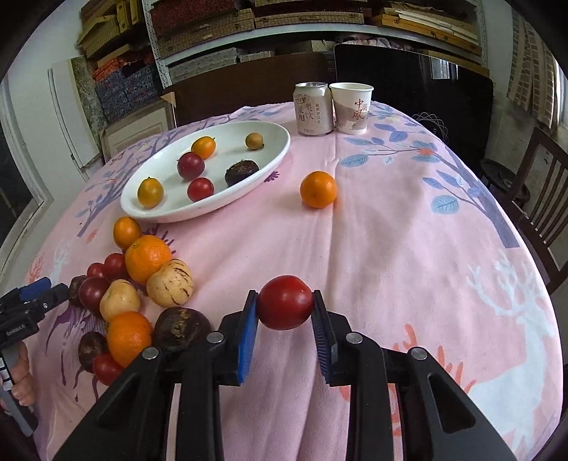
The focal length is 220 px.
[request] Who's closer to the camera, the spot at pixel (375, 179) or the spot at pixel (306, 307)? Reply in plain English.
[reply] The spot at pixel (306, 307) is closest.
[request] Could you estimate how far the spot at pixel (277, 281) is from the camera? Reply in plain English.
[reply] I'd estimate 11.3 cm.
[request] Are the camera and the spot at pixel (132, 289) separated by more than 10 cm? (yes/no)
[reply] yes
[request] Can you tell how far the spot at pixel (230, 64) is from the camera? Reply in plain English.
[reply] Roughly 84.6 cm from the viewpoint.
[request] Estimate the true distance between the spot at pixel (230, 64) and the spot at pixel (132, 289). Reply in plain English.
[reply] ~120.9 cm
